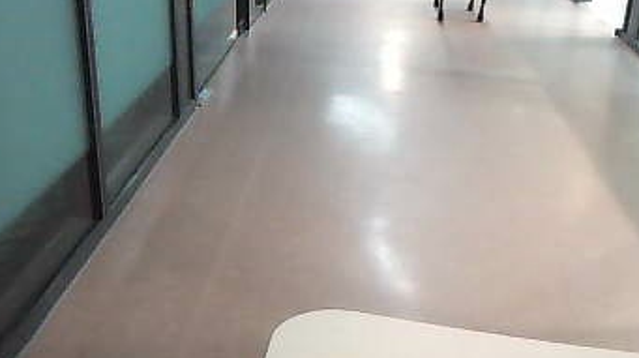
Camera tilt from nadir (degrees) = 69
